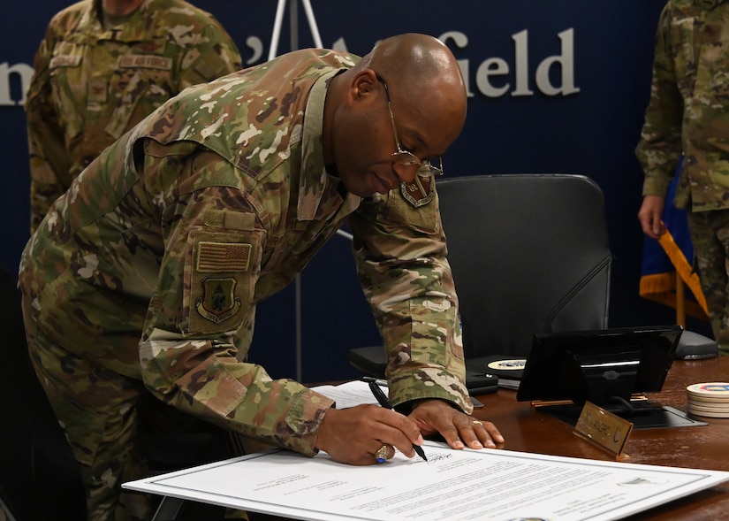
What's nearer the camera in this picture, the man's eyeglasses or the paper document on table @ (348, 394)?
man's eyeglasses
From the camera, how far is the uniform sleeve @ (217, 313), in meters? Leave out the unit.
2.33
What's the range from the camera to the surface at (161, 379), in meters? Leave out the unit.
2.34
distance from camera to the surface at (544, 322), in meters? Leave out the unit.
3.52
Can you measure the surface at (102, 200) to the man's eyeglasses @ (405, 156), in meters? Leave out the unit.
0.53
